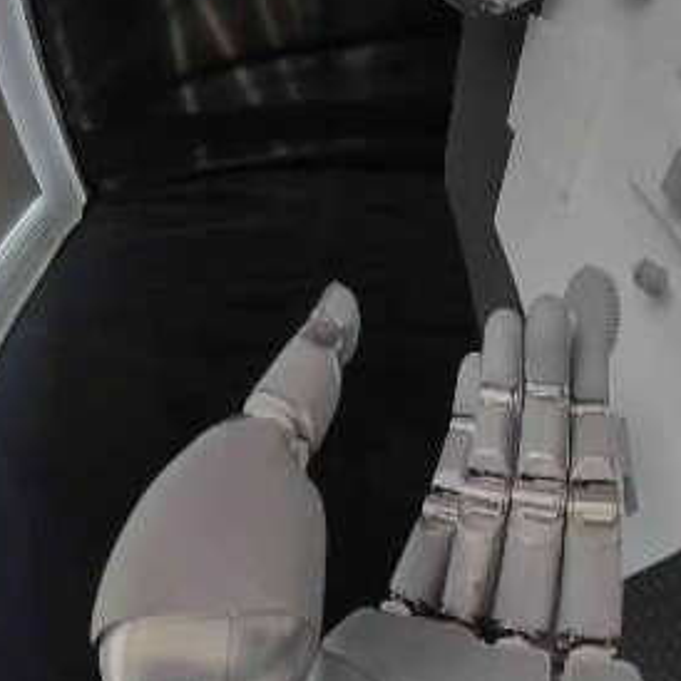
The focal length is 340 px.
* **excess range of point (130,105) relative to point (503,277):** 0.84 meters.
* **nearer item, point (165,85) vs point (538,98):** Point (538,98).
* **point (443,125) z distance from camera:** 1.22 meters.
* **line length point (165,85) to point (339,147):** 0.77 meters.
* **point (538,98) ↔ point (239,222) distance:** 1.15 meters.
